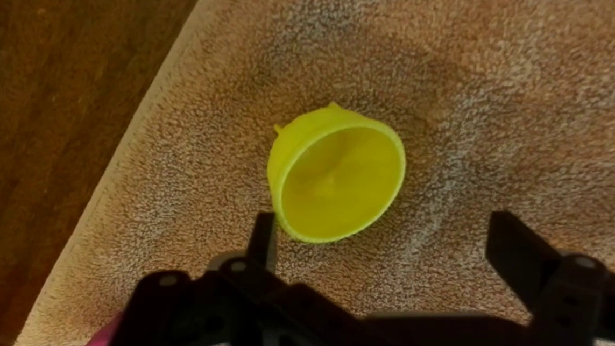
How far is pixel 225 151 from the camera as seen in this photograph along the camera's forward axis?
19.9cm

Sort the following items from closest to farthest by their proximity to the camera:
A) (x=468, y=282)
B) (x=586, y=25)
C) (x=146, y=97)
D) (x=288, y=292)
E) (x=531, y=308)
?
1. (x=288, y=292)
2. (x=531, y=308)
3. (x=586, y=25)
4. (x=146, y=97)
5. (x=468, y=282)

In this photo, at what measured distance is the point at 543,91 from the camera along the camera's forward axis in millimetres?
179

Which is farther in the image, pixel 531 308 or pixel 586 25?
pixel 586 25

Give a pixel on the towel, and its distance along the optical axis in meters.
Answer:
(528, 138), 0.187 meters

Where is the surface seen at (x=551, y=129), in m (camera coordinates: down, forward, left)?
(-0.020, 0.184, -0.114)

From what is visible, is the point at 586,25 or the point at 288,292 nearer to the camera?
the point at 288,292

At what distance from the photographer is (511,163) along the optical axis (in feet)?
0.632

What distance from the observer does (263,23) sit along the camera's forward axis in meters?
0.175

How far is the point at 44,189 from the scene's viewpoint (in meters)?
0.220

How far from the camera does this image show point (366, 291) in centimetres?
22.7

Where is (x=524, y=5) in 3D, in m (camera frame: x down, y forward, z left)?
(-0.070, 0.164, -0.090)

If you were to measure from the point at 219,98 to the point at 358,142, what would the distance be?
0.228 ft

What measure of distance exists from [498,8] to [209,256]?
18.8 cm

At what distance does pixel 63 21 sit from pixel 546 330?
218 mm

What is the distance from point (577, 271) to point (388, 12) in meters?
0.120

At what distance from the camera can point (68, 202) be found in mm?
222

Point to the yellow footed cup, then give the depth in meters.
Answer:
[337,178], 0.190 meters

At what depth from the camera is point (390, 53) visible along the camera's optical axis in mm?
175
